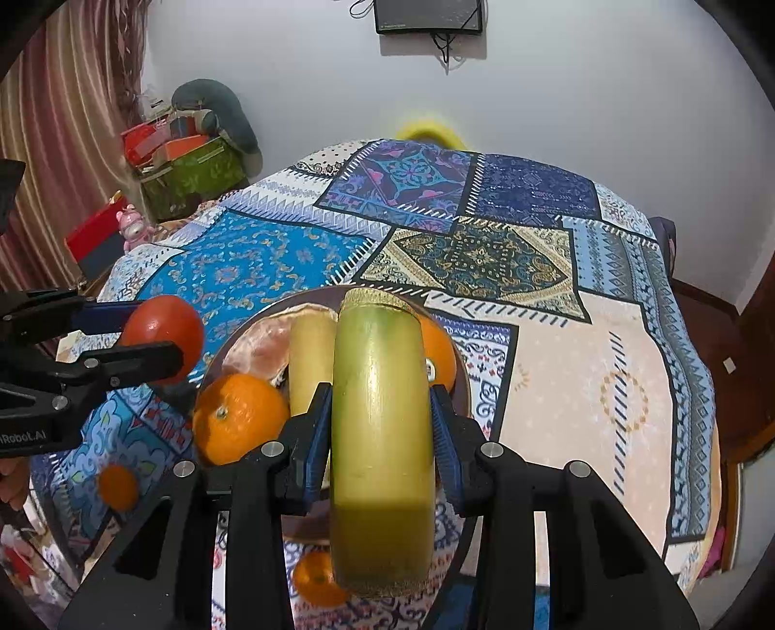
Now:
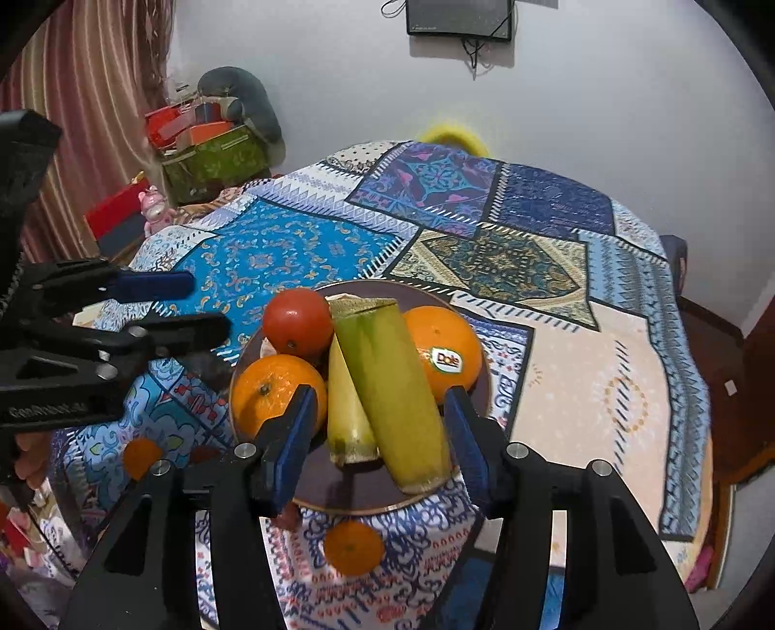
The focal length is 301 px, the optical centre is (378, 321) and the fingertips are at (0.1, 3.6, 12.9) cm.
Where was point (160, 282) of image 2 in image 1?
[120, 310]
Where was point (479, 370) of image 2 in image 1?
[455, 377]
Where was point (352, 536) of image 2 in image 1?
[322, 567]
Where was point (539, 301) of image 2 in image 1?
[523, 295]
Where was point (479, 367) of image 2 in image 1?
[455, 374]
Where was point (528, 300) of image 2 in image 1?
[511, 295]
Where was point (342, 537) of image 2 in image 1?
[312, 567]
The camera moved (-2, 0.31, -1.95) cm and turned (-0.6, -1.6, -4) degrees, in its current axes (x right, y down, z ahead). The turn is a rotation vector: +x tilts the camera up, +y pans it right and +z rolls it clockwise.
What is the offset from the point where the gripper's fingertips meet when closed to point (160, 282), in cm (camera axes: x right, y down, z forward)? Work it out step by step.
Match in image 1: (120, 310)
Lens distortion: too large to triangulate
Depth ≈ 13.9 cm
Right of the camera ≈ -12.7 cm
Down from the camera ≈ -2.3 cm
From the fingertips = (right, down, depth) - fingertips = (-12.7, -2.3, 13.9) - (0.1, 3.6, 12.9) = (-12.8, -5.9, 1.0) cm
Between the fingers? no
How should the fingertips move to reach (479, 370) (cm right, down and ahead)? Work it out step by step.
Match in image 1: (455, 377)
Lens distortion: too large to triangulate
Depth ≈ 18.7 cm
Right of the camera ≈ 6.6 cm
Down from the camera ≈ 3.2 cm
From the fingertips = (right, down, depth) - fingertips = (6.6, 3.2, 18.7) - (0.1, 3.6, 12.9) = (6.5, -0.4, 5.8) cm
Between the fingers? no
